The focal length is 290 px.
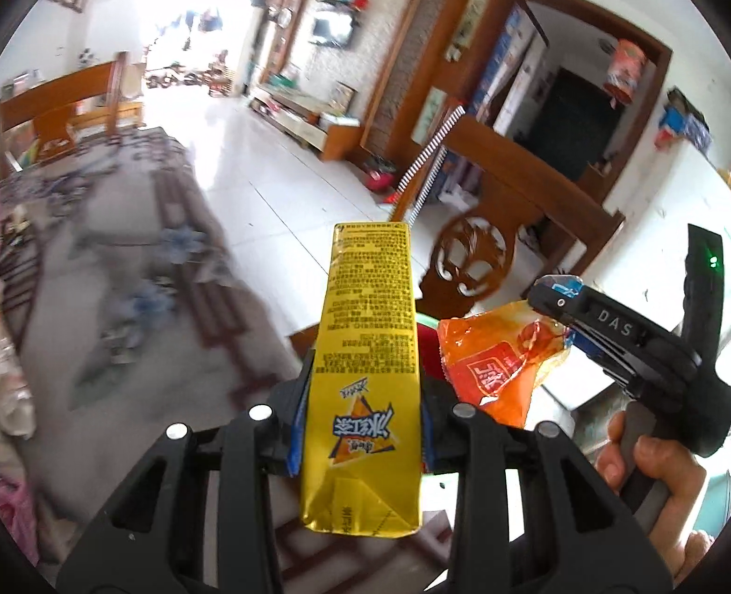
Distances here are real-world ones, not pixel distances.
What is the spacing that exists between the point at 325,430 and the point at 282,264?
137.9 cm

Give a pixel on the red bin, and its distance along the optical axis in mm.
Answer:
[429, 346], 414 mm

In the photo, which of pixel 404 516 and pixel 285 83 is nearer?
pixel 404 516

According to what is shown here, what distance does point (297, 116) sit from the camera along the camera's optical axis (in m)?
2.44

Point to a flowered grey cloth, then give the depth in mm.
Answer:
(132, 296), 208 mm

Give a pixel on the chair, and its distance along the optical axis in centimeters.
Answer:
(468, 267), 56.0 centimeters

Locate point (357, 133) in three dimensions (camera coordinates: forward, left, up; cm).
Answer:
(236.9, 7.1, 151.1)

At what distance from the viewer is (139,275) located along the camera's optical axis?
225 mm

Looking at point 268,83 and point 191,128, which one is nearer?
point 191,128

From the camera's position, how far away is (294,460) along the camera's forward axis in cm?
6.9

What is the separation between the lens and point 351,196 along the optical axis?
2.07 meters

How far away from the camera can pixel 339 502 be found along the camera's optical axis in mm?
68

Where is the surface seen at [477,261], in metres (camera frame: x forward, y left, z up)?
(0.544, -0.226, 0.070)

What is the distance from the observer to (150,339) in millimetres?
192

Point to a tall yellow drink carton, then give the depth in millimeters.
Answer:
[369,319], 106 millimeters

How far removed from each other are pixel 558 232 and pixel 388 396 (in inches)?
117.13

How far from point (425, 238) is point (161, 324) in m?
1.93

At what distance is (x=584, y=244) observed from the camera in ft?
1.34

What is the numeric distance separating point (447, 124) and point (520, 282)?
1.88 metres

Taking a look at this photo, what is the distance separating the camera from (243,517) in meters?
0.04

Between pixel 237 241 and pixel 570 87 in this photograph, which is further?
pixel 570 87
